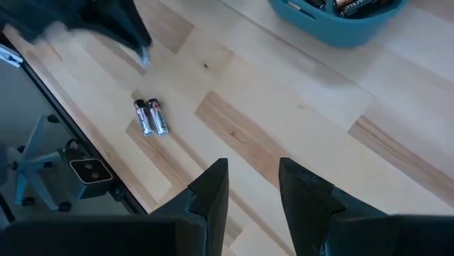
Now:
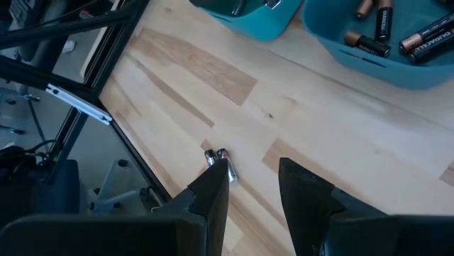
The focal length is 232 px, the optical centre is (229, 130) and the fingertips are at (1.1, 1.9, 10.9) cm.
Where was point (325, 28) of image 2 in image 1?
out of view
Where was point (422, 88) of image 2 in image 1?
[349, 46]
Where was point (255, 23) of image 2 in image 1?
out of view
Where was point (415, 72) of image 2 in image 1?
[344, 25]
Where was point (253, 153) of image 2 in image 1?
[186, 104]
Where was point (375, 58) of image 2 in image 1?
[310, 8]
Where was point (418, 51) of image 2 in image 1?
[347, 9]
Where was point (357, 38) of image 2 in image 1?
out of view
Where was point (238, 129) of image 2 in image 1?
[172, 79]
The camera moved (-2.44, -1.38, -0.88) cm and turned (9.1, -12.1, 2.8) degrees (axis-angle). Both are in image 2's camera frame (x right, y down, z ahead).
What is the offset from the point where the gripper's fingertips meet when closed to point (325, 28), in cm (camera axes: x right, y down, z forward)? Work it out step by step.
Same point in image 1: out of view, so can't triangulate
Estimated depth ≈ 25.8 cm
Right of the camera = (x - centre x) * depth / focal length = (325 - 229) * 25.8 / 232 = 10.7 cm
Down from the camera = (y - centre y) * depth / focal length = (28 - 130) * 25.8 / 232 = -11.3 cm
From the fingertips = (right, down, depth) - fingertips = (10.7, -11.3, 25.8) - (1.1, 1.9, 10.9) = (9.6, -13.2, 14.9) cm
Would the fingertips close on that exact spot? no
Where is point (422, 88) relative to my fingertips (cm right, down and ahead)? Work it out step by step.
Same point in image 1: (349, 46)
Lens distortion: small, but there's too little parallax to triangulate reliably
Estimated depth ≈ 21.9 cm
Right of the camera ≈ 18.5 cm
Down from the camera ≈ -4.0 cm
From the fingertips = (right, down, depth) - fingertips = (18.5, -4.0, 21.9) - (1.1, 1.9, 10.9) = (17.4, -5.9, 11.0) cm
Would the fingertips close on that exact spot? no
